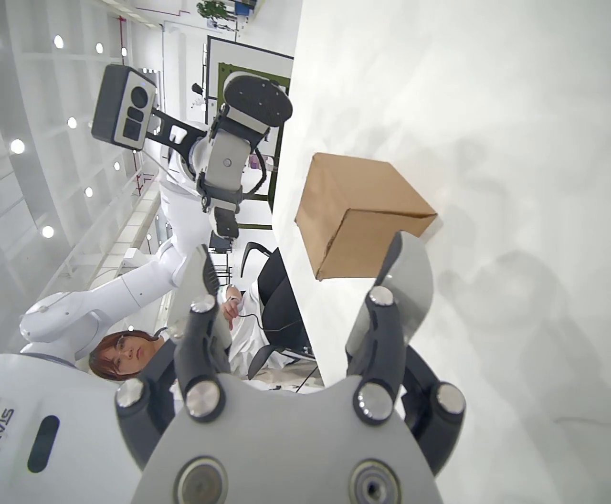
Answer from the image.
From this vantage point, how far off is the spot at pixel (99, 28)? About 168.0 inches.
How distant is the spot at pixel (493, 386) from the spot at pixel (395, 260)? About 5.1 inches.
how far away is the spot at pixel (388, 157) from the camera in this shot About 8.9 inches.
